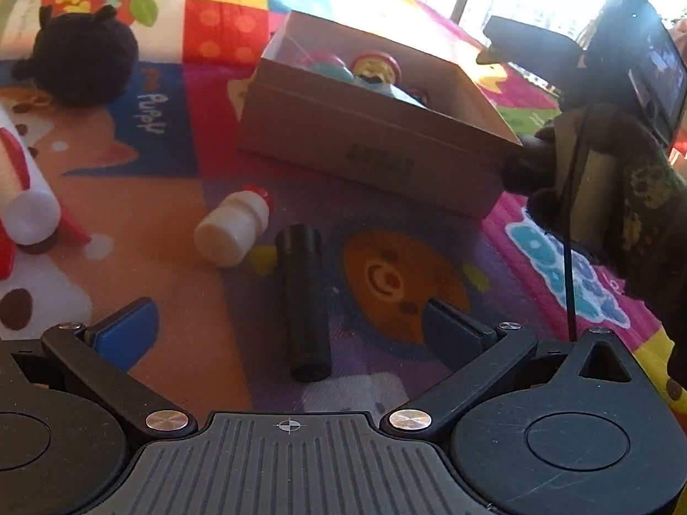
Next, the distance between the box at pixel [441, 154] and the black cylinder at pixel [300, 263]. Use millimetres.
Approximately 137 millimetres.
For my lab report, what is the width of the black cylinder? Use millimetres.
Approximately 20 millimetres.
